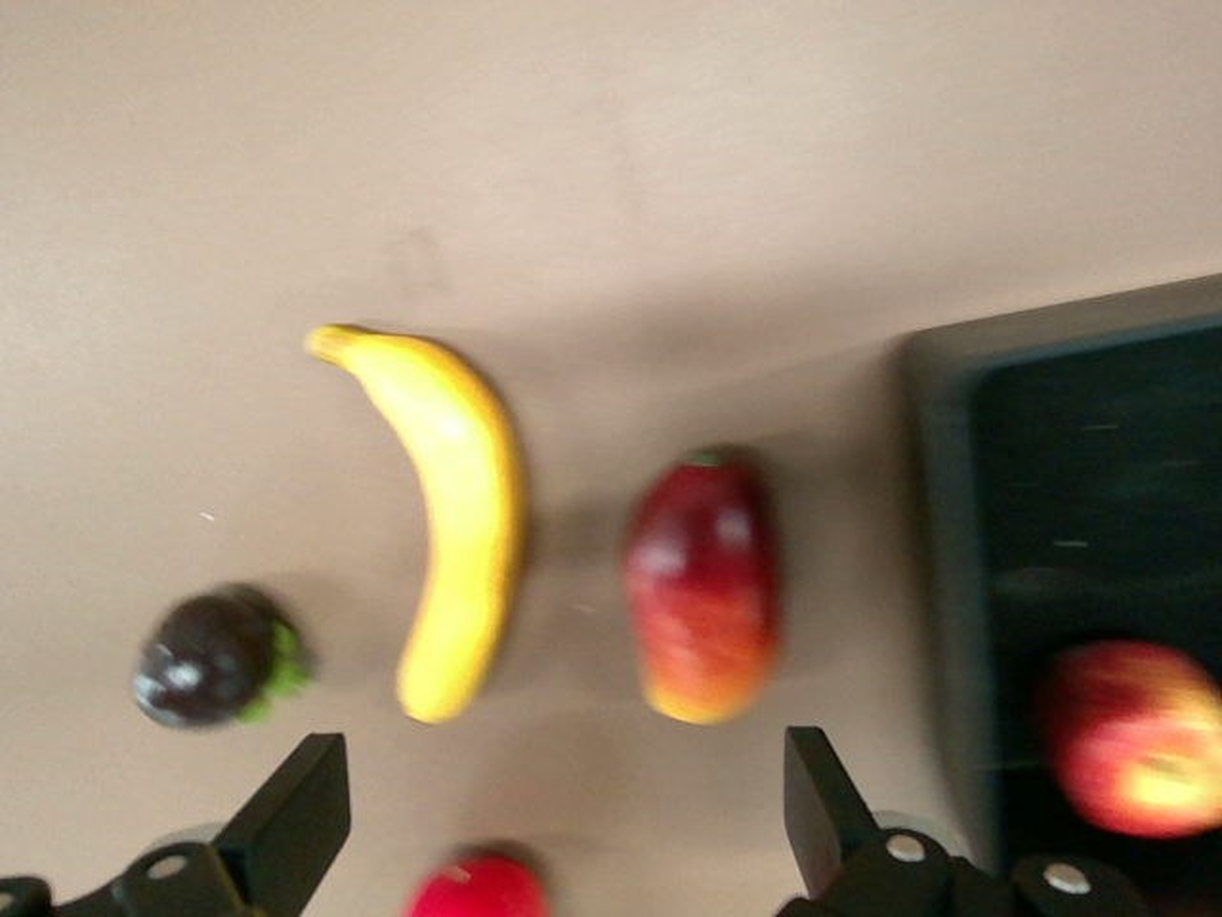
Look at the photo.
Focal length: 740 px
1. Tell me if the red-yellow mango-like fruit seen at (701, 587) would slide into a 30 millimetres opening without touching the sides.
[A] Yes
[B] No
B
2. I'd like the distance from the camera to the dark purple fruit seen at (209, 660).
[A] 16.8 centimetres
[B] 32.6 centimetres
B
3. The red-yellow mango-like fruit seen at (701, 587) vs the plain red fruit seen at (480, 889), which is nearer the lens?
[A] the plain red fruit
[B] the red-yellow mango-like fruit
B
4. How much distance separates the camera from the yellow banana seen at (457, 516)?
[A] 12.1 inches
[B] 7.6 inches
A
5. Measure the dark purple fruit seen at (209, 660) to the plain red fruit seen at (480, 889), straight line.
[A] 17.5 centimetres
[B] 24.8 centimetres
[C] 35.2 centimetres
A
